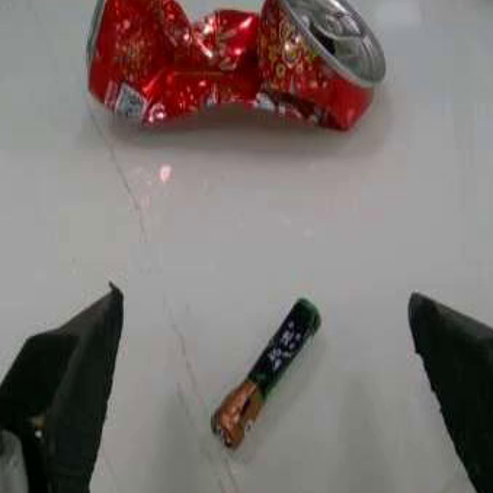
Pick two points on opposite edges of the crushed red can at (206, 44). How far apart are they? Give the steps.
True size: about 12.4 cm
Edge pixels: (89, 42), (380, 49)
Size in pixels = sqrt((380 - 89)^2 + (49 - 42)^2) = 291 px
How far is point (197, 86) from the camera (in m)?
0.202
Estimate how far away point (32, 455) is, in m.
0.085
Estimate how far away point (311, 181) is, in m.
0.189
